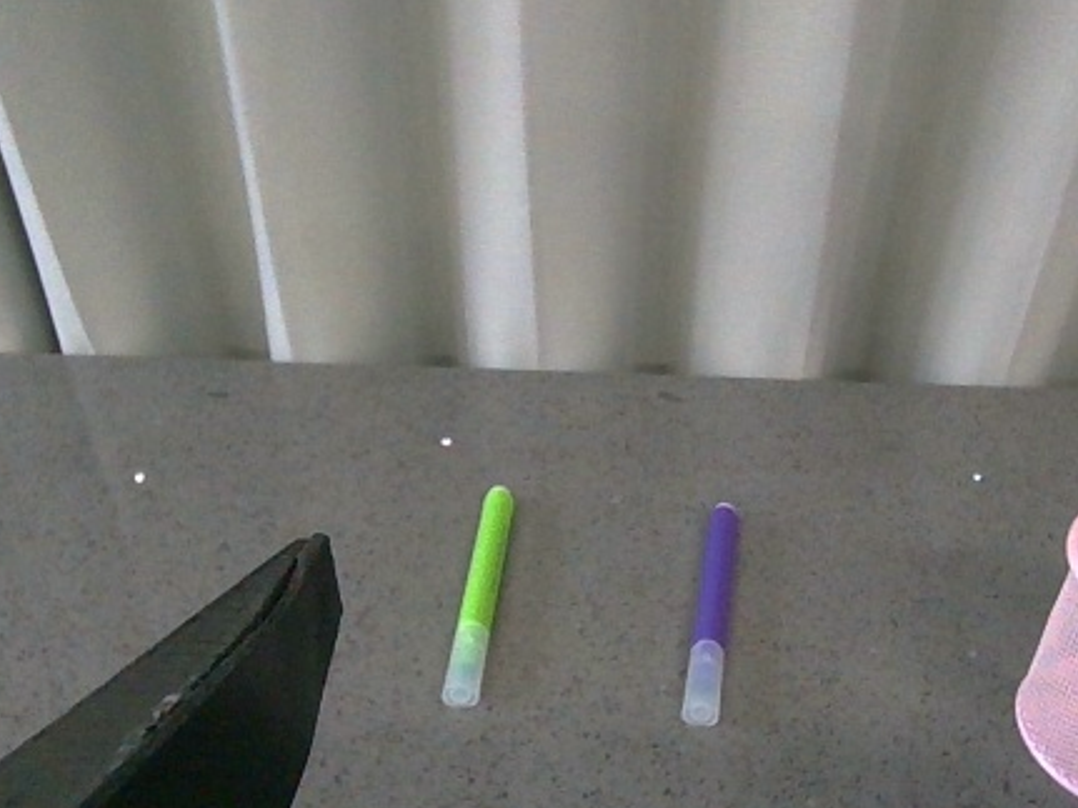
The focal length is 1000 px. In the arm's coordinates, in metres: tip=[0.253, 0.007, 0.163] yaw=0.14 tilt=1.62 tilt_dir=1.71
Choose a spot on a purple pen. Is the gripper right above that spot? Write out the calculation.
Purple pen: at (704, 681)
Going straight down, the gripper lands: below the picture
Gap right in the picture ~ 0.027 m
Gap up in the picture ~ 0.245 m
Picture right, in the arm's axes = (cos(yaw), sin(yaw)) = (cos(0.14), sin(0.14)) = (0.990, 0.140)
Picture up, in the arm's axes = (-sin(yaw), cos(yaw)) = (-0.140, 0.990)
Move = gap right * picture right + gap up * picture up = 0.027 * (0.990, 0.140) + 0.245 * (-0.140, 0.990) = (-0.008, 0.246) m
Goal = tip + move = (0.253, 0.007) + (-0.008, 0.246) = (0.245, 0.253) m
Length of the move = sqrt((-0.008)**2 + 0.246**2) = 0.246 m
Lined up (within 0.02 m)? 0.246 >= 0.02, so no
